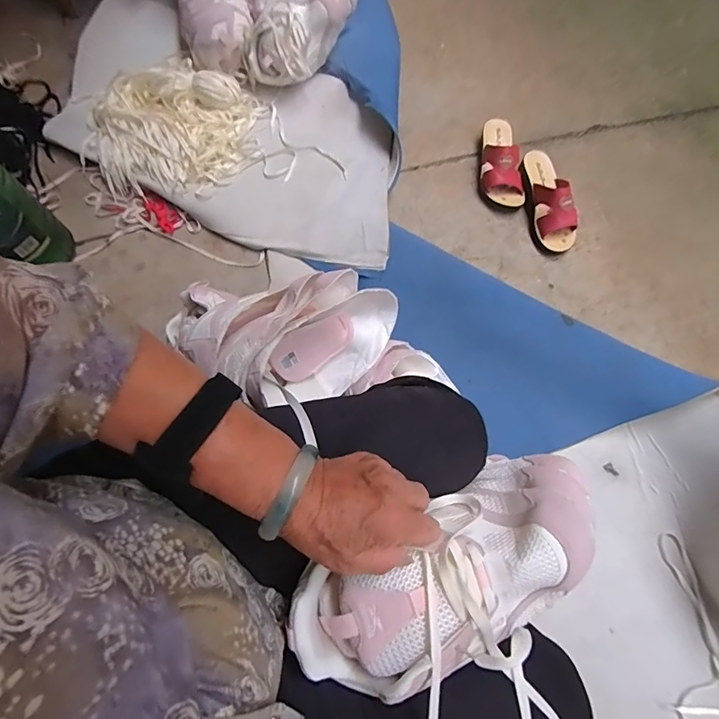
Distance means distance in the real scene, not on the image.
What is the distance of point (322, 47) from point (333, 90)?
84 millimetres

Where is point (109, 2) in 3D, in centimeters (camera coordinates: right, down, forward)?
(-55.1, -78.5, 98.0)

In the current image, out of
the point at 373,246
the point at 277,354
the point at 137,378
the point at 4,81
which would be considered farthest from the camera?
the point at 4,81

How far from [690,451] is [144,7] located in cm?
144.5

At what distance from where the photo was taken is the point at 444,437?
1.262 ft

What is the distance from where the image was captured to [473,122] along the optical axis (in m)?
1.010

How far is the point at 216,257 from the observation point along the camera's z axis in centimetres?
89.8

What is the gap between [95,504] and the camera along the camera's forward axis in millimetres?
300

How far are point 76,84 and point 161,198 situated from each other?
1.174 ft

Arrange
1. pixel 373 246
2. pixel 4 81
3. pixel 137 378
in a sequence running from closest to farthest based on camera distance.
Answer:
pixel 137 378 → pixel 373 246 → pixel 4 81

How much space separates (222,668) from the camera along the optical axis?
26.7 centimetres

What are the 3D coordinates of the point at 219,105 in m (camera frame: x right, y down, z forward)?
(-0.300, -0.542, 0.951)

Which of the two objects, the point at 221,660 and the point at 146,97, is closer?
the point at 221,660

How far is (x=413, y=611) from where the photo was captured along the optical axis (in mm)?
318

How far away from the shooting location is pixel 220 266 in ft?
2.933

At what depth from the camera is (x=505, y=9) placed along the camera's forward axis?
1125 millimetres

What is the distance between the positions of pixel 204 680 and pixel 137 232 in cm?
86.1

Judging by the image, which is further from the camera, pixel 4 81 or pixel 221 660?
pixel 4 81

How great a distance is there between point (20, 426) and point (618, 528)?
82.3 cm

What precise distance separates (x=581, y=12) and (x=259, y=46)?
83.8 centimetres

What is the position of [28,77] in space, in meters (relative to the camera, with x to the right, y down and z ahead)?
(-0.778, -0.664, 1.048)

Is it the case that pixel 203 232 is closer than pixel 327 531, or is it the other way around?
pixel 327 531

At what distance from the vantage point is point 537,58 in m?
1.067
